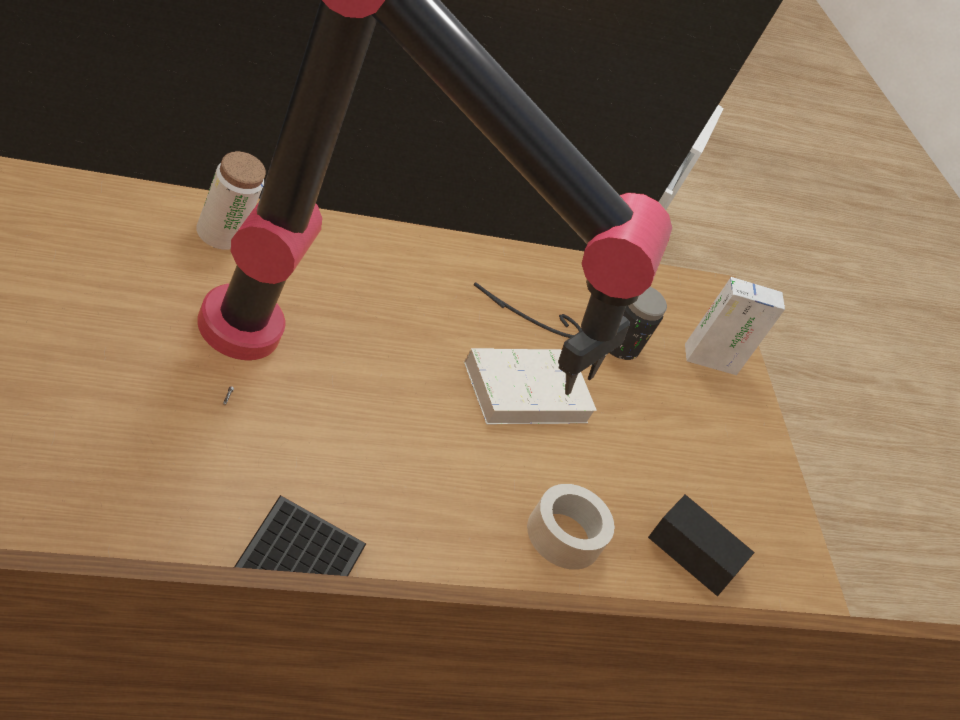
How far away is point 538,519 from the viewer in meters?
2.343

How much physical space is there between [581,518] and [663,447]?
0.237 meters

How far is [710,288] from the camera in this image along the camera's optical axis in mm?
2877

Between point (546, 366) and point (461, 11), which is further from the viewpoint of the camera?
point (461, 11)

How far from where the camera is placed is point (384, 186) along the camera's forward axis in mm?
3104

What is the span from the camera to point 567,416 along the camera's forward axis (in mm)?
2527

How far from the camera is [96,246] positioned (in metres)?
2.421

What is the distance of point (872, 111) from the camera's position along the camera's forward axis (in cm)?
522.2

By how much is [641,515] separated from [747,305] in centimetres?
39.4

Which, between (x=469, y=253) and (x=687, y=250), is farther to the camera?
(x=687, y=250)

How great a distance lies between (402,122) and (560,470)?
0.816 metres

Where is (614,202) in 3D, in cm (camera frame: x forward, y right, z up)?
(208.2, 16.4, 19.2)

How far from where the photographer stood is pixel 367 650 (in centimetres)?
162.2

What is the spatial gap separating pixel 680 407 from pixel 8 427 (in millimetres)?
1033

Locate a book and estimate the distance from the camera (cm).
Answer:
(526, 387), 251.0 cm

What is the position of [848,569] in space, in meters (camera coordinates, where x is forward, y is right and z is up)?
(3.876, 0.836, -0.475)

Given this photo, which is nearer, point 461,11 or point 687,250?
point 461,11

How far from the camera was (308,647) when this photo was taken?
5.254 feet
